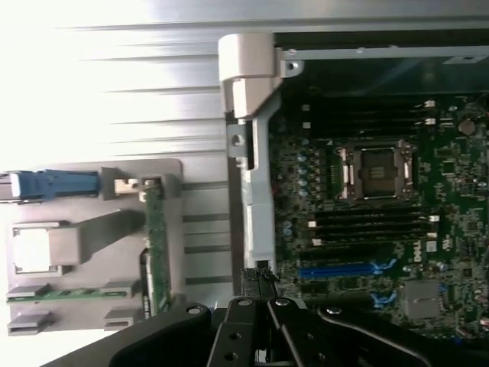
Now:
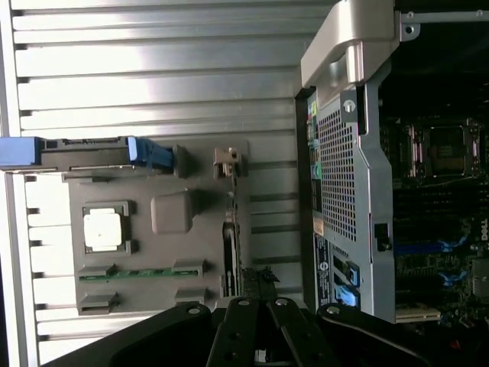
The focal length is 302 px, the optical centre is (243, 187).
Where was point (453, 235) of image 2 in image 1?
[386, 256]
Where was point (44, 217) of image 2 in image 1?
out of view
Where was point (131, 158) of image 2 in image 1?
[15, 195]
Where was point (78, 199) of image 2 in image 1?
[10, 220]
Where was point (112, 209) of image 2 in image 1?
[44, 230]
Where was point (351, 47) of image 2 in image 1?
[235, 83]
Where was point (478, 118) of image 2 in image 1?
[411, 140]
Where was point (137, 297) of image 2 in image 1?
[70, 316]
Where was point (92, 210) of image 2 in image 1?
[22, 231]
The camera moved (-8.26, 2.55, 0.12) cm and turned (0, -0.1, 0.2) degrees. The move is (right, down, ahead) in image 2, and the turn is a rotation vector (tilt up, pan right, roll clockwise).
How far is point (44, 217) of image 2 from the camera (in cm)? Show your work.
In image 1: out of view, so can't triangulate
Depth ≈ 36.9 cm
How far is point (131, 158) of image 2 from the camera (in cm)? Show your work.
In image 1: (15, 195)
Lens distortion: small
Corrected for the turn = (15, 195) rotated by (0, 0.1, -0.2) degrees = (16, 196)
Shift in x = 16 - 131 = -115 px
Pixels from centre = 16 - 243 = -227 px
Depth = (focal length × move right - pixels from centre × move ahead) / shift = (302 × (-8.26) - (-227) × 0.12) / (-115) = (-2494.52 - (-27.24)) / (-115) = -2467.28 / (-115) = 21.5 cm
